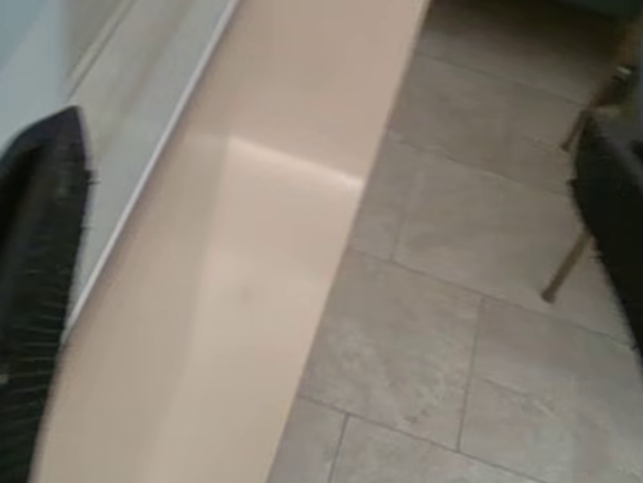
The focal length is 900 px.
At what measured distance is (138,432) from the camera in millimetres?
361

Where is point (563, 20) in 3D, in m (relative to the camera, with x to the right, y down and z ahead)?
(0.615, -0.570, 2.313)

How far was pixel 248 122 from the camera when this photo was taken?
19.53 inches

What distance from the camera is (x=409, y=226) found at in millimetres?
1731

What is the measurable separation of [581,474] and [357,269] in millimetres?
489

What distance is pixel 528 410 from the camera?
1.543 m

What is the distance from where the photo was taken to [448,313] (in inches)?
63.88

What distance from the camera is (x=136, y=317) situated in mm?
395

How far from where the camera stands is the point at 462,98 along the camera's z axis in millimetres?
2010

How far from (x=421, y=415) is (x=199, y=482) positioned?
1.155 m

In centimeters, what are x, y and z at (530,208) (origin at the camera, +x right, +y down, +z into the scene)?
(41.7, -7.2, 184.7)

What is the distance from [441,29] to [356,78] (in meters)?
1.669

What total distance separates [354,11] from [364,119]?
108mm

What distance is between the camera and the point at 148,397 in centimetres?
37.2

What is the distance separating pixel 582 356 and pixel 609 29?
3.454 ft

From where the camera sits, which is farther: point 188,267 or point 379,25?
point 379,25

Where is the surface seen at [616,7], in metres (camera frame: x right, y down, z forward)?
(0.662, -0.532, 2.050)

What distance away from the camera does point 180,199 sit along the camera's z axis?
44.6cm

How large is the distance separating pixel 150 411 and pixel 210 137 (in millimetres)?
168
